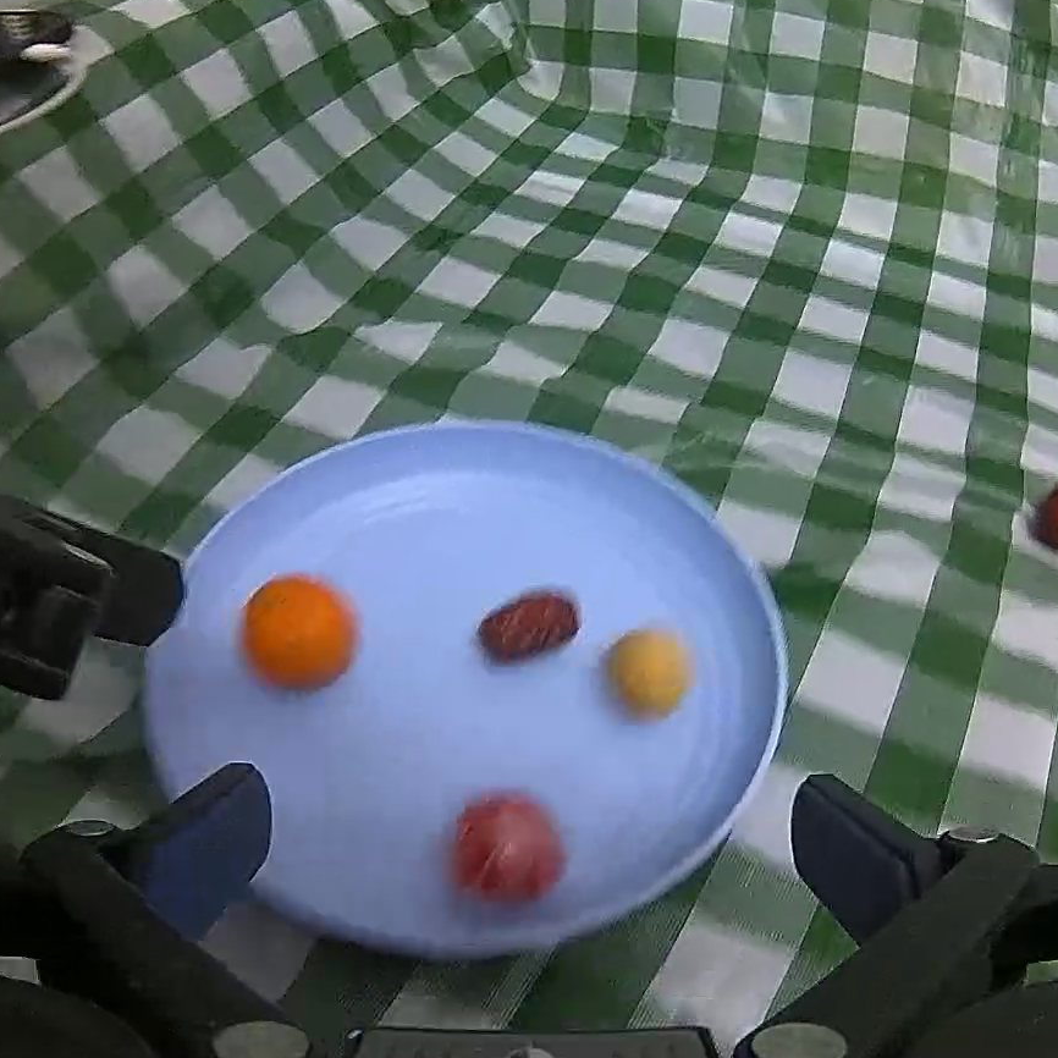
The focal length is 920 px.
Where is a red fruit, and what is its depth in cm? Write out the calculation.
Pixel: (510, 854)
Edge pixels: (452, 847), (562, 847)
Apparent span = 562 - 452 = 110 px
Real span ≈ 3.0 cm
Distance = focal length * real span / apparent span = 920 * 3.0 / 110 = 25.1 cm
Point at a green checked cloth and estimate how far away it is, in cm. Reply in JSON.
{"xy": [896, 142], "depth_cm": 49.6}
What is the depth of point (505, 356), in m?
0.416
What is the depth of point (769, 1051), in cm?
5.6
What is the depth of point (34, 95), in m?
0.329
